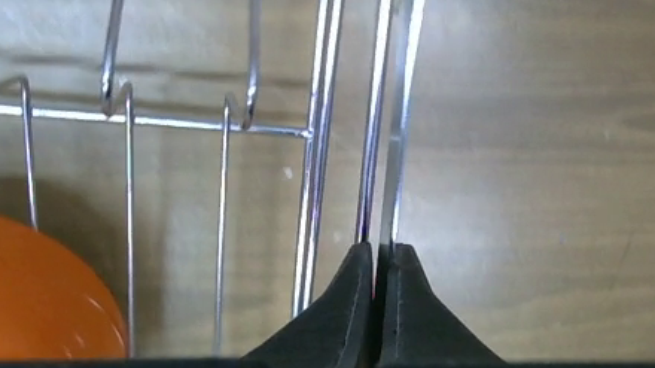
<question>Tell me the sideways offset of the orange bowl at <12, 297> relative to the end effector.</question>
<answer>11.1 cm left</answer>
